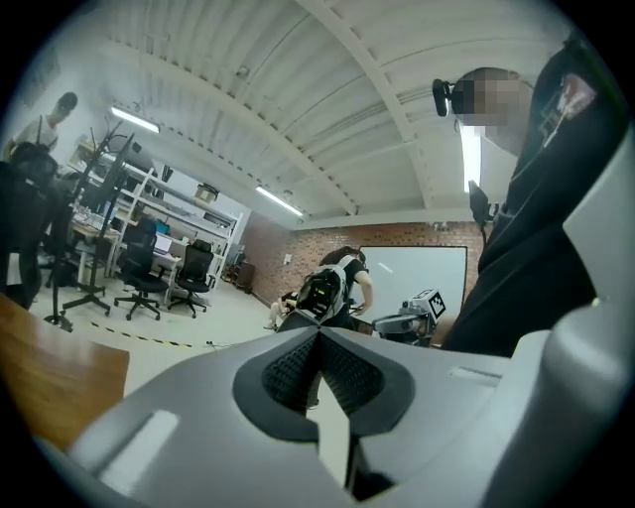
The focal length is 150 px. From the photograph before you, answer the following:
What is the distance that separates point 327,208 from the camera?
3596mm

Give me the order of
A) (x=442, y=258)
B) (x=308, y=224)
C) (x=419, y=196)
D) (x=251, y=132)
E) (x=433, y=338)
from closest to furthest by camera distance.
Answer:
(x=433, y=338) < (x=442, y=258) < (x=251, y=132) < (x=419, y=196) < (x=308, y=224)

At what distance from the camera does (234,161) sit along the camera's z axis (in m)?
2.561

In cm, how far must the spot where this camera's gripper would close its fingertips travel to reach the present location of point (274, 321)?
297.5

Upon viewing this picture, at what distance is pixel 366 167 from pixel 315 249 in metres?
2.149

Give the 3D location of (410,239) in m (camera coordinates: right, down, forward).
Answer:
(1.487, -0.218, 2.150)

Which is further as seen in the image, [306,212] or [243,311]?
[306,212]

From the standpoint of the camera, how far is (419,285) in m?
1.227

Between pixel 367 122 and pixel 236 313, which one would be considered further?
pixel 236 313

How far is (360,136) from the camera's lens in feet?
5.023

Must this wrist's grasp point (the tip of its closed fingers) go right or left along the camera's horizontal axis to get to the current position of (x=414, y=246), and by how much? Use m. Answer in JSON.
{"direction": "right", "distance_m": 0.997}

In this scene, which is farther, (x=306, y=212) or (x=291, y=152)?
(x=306, y=212)

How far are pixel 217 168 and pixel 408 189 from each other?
3.679 metres

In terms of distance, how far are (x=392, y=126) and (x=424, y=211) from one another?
56.61 inches

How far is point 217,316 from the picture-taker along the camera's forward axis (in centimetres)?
221.9

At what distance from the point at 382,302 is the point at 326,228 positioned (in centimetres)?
247.0

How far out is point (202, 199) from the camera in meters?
2.328

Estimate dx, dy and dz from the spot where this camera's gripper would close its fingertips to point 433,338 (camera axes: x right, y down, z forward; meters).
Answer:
(0.271, 0.152, 0.166)

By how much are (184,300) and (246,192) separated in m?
2.648

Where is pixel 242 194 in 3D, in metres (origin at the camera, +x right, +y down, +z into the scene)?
(-1.769, -1.396, 3.229)

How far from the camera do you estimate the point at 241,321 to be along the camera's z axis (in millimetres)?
2446

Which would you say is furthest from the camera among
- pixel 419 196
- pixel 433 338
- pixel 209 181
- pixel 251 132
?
pixel 209 181

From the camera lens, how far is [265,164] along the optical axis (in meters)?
2.501

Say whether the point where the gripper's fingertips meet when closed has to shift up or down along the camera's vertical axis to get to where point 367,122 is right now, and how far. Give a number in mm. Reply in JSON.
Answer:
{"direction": "up", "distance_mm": 1529}

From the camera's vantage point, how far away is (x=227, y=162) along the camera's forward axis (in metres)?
2.610

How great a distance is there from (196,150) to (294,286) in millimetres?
3724

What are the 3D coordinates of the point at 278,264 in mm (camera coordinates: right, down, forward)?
(-1178, 342, 4493)
